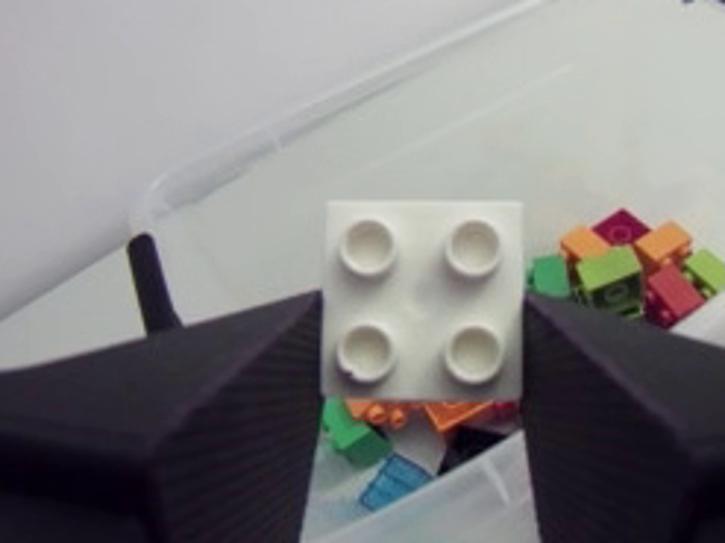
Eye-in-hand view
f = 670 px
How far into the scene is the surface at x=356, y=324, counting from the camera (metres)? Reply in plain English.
Relative to the camera, the surface at x=356, y=324 sits at a depth of 0.101 metres.

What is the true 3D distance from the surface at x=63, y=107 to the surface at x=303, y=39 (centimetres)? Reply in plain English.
Going straight from the surface at x=63, y=107 to the surface at x=303, y=39 covers 20.5 centimetres.

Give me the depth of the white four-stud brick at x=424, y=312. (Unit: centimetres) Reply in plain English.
The distance between the lens and the white four-stud brick at x=424, y=312 is 10.3 centimetres.

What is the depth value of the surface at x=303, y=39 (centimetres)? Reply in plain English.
From the lens, the surface at x=303, y=39 is about 52.5 centimetres away.

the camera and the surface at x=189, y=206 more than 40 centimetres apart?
nope

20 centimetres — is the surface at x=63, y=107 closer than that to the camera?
nope

